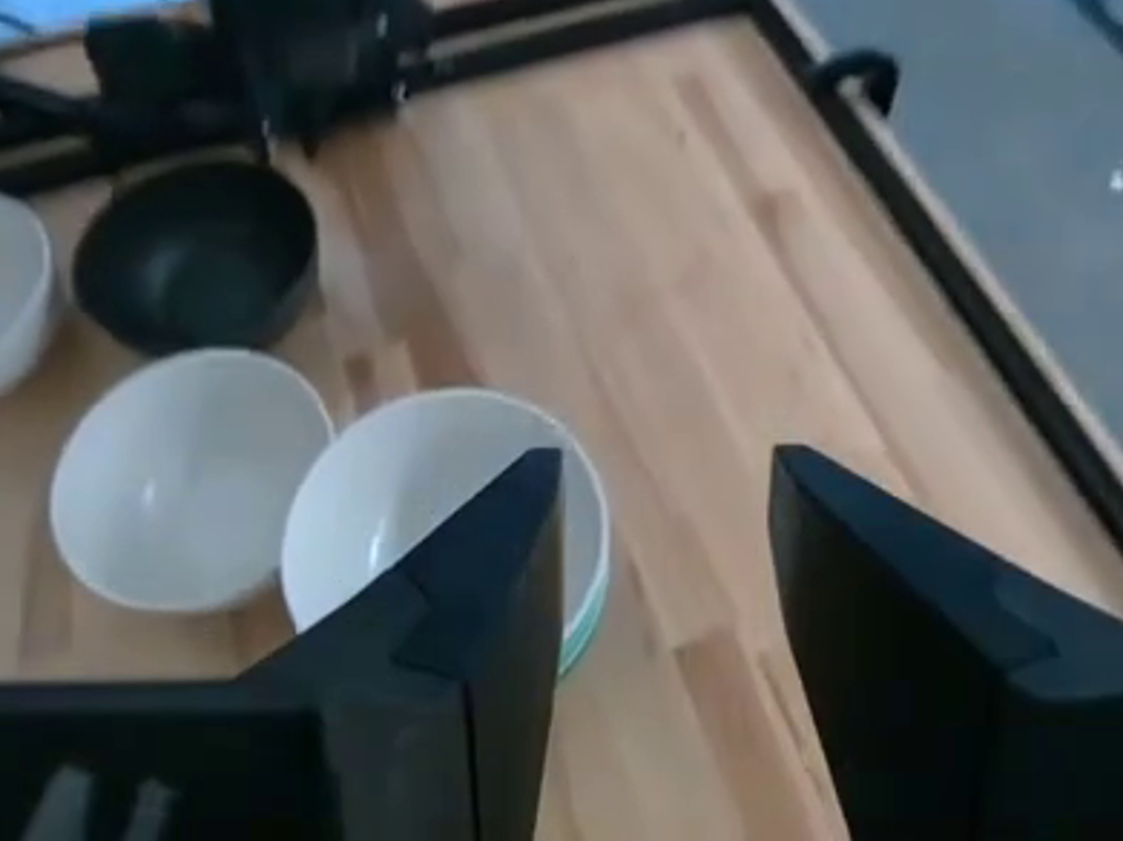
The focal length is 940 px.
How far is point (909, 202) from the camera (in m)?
0.692
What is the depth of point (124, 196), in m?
0.610
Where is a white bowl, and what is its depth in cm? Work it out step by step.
Pixel: (190, 449)
Endpoints: (130, 606), (234, 351)
Size in the image = √((234 - 130)² + (606 - 351)²) = 275 px
Actual size ≈ 15.0 cm
Depth = focal length × actual size / size in the image = 940 × 15.0 / 275 = 51.3 cm
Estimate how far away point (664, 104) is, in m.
0.761
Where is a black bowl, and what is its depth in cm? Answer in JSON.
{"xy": [199, 248], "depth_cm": 63.7}
